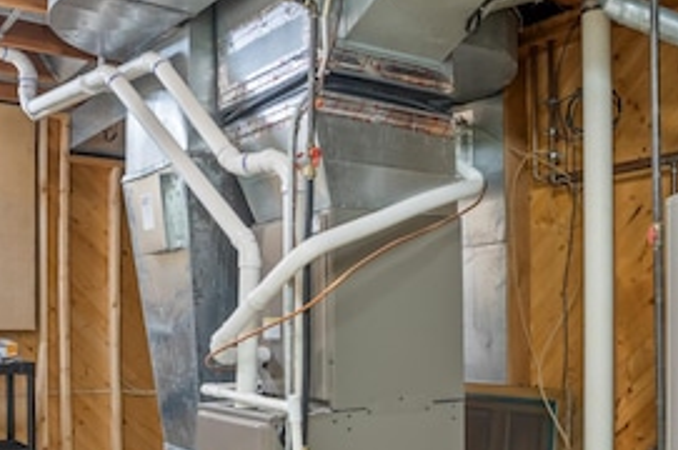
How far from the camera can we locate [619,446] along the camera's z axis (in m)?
3.29

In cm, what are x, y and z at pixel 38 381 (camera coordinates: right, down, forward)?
(-196, 102, 471)

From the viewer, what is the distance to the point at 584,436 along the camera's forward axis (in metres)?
3.17

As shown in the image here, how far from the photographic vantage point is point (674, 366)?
2374mm

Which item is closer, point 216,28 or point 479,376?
point 216,28

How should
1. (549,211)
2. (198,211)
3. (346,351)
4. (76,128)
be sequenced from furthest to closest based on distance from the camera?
1. (76,128)
2. (549,211)
3. (198,211)
4. (346,351)

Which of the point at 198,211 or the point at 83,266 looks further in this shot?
the point at 83,266

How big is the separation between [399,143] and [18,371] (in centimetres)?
267

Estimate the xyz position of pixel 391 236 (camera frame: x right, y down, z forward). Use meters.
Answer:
(0.17, 0.05, 2.68)

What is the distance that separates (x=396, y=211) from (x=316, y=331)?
1.54 feet

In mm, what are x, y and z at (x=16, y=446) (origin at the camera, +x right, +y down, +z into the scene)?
(-1920, 1310, 4225)

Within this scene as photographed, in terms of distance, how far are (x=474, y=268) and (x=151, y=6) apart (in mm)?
1942

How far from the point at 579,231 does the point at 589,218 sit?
0.60m

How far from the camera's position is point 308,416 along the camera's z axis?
238cm

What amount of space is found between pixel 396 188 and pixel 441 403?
31.2 inches

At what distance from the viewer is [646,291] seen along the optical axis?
3276 millimetres

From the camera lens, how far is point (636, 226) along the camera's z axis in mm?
3367

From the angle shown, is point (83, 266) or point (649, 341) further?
point (83, 266)

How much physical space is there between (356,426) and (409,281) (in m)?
0.55

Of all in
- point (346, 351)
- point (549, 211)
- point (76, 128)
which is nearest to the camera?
point (346, 351)

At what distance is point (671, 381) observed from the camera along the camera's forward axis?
2.39m

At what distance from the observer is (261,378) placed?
270 centimetres

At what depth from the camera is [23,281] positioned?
4682mm
